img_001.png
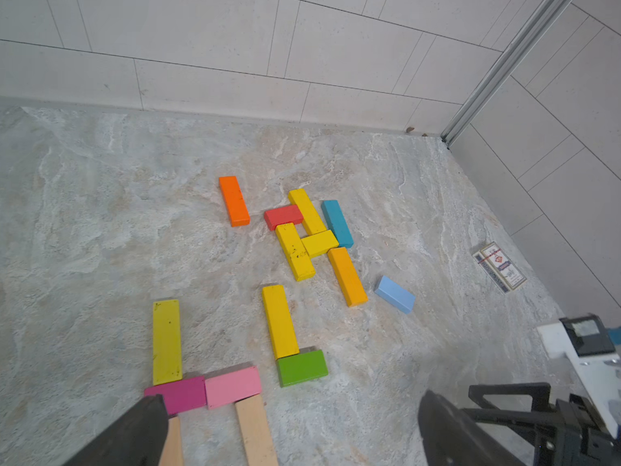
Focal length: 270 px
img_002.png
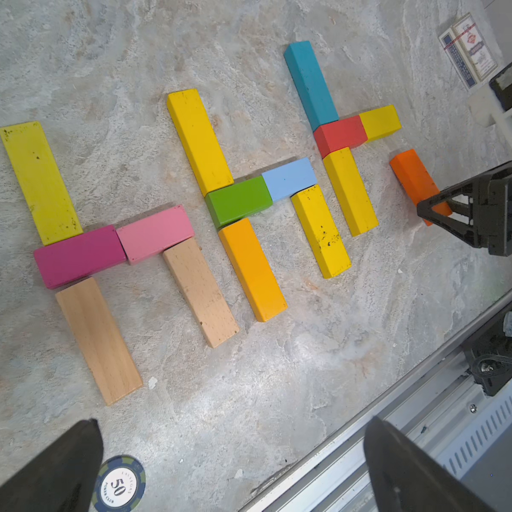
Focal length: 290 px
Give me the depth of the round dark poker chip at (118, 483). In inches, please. 8.6in.
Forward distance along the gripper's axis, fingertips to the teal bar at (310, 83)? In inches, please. Something like 12.2in.
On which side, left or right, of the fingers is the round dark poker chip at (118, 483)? Hmm, left.
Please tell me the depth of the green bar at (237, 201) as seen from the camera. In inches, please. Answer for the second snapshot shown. Looks like 10.8in.
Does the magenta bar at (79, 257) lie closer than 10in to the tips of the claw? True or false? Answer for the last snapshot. true
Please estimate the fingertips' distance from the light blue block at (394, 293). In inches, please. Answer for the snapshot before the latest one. The fingertips are 14.3in from the light blue block at (394, 293).
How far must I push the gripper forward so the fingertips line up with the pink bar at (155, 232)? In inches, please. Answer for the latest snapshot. Around 6.7in forward.
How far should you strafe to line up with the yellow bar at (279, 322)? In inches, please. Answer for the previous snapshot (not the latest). That's 0.8in to the left.
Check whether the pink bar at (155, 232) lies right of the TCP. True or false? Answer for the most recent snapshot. false
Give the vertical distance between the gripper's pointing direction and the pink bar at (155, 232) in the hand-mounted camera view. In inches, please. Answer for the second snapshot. Approximately 0.1in up.
